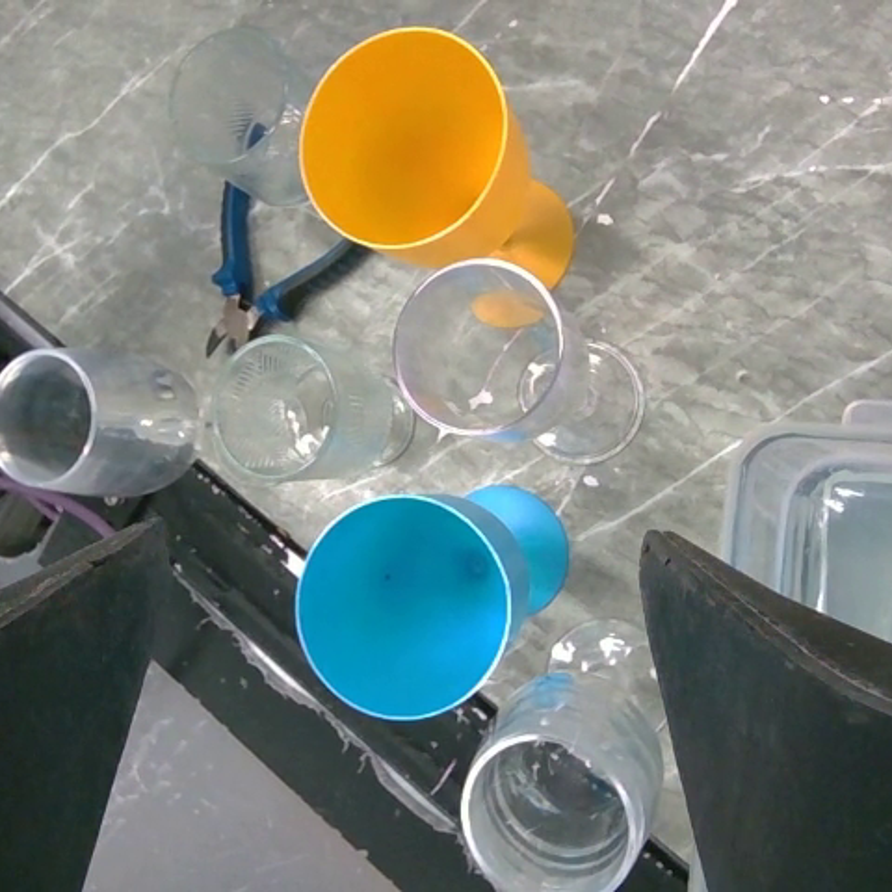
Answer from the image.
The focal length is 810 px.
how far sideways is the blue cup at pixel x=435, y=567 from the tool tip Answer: right 0.8 centimeters
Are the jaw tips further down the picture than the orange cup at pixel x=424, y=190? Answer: yes
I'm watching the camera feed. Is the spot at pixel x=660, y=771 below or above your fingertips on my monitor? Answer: below
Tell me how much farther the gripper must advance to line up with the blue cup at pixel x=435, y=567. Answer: 12.1 centimeters
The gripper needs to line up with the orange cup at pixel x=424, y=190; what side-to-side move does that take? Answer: right 0.2 centimeters
